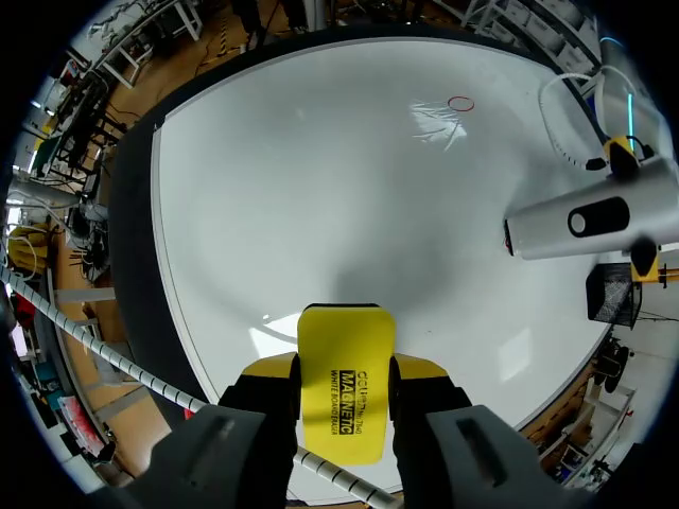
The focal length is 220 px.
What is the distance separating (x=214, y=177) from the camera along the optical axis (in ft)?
0.607

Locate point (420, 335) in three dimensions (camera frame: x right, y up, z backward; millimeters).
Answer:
(65, -65, -177)

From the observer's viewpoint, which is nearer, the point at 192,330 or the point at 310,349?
the point at 310,349

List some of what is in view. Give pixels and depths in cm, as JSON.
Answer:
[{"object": "flat yellow eraser", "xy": [342, 407], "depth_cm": 9.3}]

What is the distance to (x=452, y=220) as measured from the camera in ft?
0.600

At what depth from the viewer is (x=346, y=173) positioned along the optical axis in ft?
0.607

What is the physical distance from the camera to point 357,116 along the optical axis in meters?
0.188

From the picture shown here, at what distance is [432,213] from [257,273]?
0.524 feet

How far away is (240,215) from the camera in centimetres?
18.3

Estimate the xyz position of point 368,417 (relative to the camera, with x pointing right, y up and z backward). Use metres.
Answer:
(0.012, -0.079, -0.092)

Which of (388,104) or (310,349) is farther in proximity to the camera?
(388,104)

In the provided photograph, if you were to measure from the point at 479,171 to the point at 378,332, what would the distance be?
0.194 m

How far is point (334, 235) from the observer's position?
7.16 inches

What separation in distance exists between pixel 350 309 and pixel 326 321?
0.013 meters

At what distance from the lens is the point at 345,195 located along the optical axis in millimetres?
184

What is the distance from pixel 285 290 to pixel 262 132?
158 mm

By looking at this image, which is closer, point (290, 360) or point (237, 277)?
point (290, 360)

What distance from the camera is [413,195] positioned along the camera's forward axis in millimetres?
184
